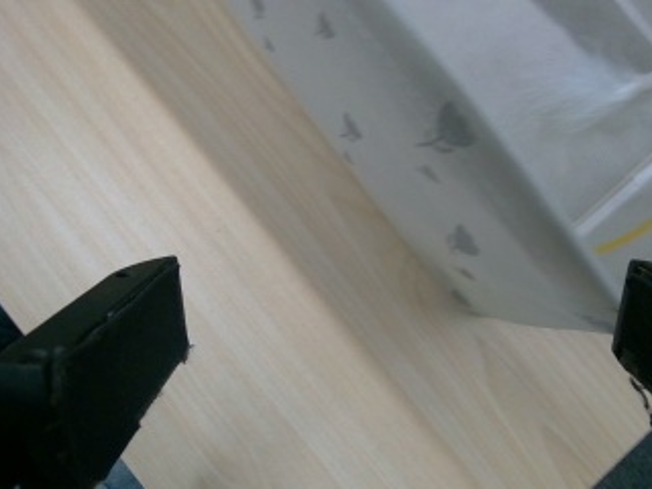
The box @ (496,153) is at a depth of 0.152 meters.
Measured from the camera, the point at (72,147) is 0.351 meters away.
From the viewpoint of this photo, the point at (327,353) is 0.336 meters away.
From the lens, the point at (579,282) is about 0.156 meters away.
